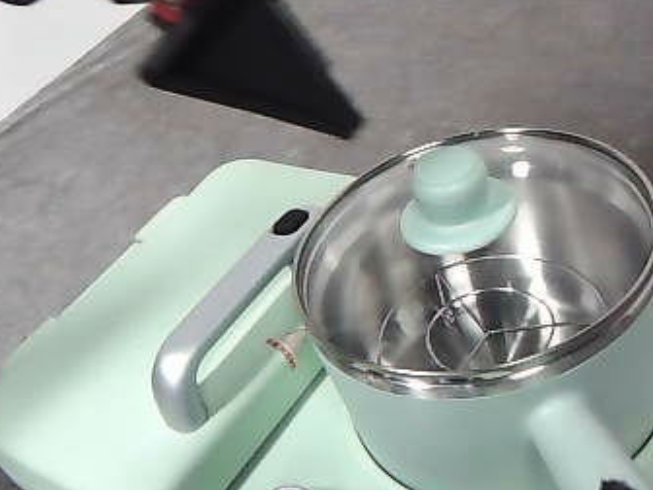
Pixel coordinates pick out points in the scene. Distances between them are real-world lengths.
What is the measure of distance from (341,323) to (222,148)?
42.2cm

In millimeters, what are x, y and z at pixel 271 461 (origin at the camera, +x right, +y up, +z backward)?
(-28, -110, -437)

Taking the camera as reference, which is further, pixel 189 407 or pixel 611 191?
pixel 189 407

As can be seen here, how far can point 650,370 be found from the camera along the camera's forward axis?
36.4 cm

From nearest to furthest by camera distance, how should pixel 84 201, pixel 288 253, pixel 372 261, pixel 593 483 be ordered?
pixel 593 483 < pixel 372 261 < pixel 288 253 < pixel 84 201

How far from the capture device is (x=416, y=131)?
719mm

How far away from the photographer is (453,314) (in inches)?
15.70

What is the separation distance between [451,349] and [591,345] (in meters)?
0.075

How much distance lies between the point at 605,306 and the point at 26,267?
1.728ft

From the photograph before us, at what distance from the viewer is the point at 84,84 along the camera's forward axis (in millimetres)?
996

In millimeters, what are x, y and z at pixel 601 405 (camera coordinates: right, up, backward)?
(108, -63, -345)

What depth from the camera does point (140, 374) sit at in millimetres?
465

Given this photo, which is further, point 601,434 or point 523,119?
point 523,119

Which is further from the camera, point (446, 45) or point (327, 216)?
point (446, 45)

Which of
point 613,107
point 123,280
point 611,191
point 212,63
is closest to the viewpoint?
point 212,63

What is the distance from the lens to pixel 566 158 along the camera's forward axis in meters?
0.402

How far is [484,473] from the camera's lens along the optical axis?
14.29 inches

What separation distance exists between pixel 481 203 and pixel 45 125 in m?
0.703

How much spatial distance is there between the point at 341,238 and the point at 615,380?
140mm

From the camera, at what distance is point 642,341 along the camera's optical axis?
1.147 ft

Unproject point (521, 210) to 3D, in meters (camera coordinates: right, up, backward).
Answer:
(0.089, 0.015, -0.407)

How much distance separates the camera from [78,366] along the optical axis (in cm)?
48.5

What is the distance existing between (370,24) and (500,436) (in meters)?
0.615
